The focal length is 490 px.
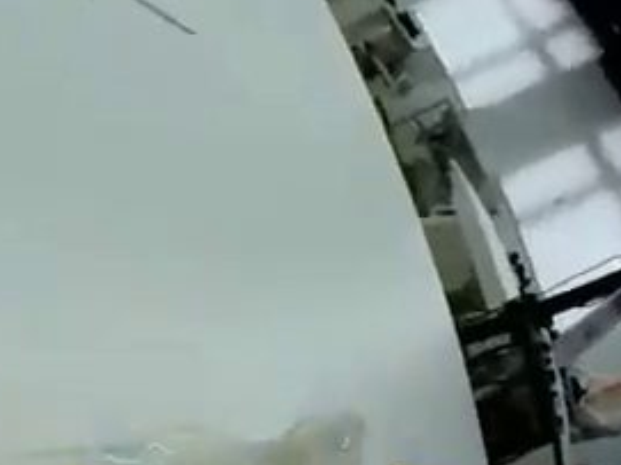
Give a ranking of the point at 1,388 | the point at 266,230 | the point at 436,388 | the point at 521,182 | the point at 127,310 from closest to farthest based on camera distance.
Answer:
the point at 1,388 < the point at 127,310 < the point at 266,230 < the point at 436,388 < the point at 521,182

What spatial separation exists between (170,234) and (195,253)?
0.015 meters

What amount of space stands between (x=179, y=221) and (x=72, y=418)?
98 mm

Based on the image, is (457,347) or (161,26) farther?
(457,347)

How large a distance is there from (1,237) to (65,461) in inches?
2.57

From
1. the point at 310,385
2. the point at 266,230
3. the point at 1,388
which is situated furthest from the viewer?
the point at 266,230

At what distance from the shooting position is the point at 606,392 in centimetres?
185.4

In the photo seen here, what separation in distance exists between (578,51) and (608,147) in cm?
107.6

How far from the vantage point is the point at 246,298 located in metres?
0.215

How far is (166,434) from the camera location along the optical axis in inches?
5.57

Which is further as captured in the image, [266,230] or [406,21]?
[406,21]

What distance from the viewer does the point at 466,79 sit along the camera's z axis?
4741 millimetres

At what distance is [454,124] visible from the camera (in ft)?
15.086

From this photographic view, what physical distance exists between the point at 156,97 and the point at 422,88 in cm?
488.5

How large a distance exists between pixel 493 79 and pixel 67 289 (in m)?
5.184

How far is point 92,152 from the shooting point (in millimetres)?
163

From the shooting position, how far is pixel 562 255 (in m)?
4.178

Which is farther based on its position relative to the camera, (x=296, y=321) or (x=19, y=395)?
(x=296, y=321)

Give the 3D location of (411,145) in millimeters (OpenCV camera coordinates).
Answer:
(1009, -862, 4706)

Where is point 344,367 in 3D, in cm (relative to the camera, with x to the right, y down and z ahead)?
(2.1, 7.9, 27.7)

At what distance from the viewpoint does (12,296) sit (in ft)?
0.370

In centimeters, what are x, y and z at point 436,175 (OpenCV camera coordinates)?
(122.8, -55.7, 458.8)

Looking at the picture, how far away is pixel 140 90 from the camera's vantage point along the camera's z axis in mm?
207
